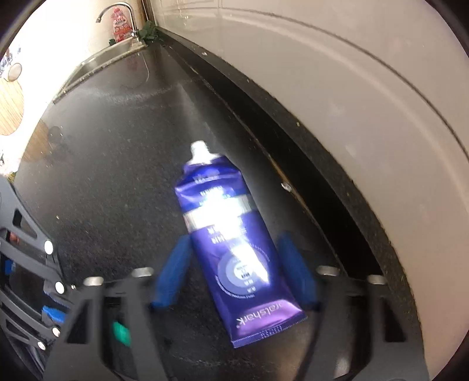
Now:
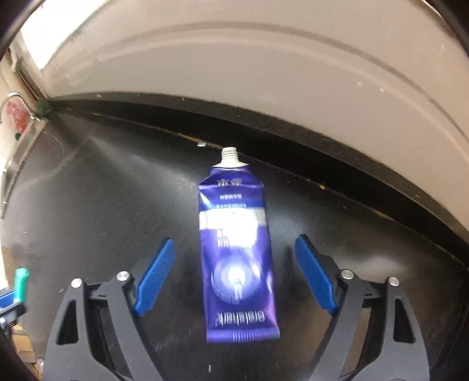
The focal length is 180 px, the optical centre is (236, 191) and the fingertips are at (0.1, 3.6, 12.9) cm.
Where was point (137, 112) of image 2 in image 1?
[234, 96]
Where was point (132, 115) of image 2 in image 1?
[226, 95]
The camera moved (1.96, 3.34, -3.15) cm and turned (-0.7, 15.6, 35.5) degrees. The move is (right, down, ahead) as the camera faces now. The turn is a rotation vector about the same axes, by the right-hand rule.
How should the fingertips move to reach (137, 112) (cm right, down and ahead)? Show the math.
Match in image 1: (234, 96)
Lens distortion: too large to triangulate
Depth by eye ≈ 20.8 cm
Right of the camera ≈ -13.9 cm
Down from the camera ≈ -11.2 cm
From the fingertips = (right, down, depth) − fingertips = (-13.9, -11.2, 20.8) − (0.1, 3.6, 12.9) = (-14.0, -14.8, 7.9) cm
Is that point where the fingertips would close? no
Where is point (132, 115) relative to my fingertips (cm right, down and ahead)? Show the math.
Match in image 1: (226, 95)
Lens distortion: too large to triangulate
Depth by eye ≈ 21.8 cm
Right of the camera ≈ -15.5 cm
Down from the camera ≈ -11.3 cm
From the fingertips = (right, down, depth) − fingertips = (-15.5, -11.3, 21.8) − (0.1, 3.6, 12.9) = (-15.6, -14.9, 8.9) cm
Is that point where the fingertips would close? no
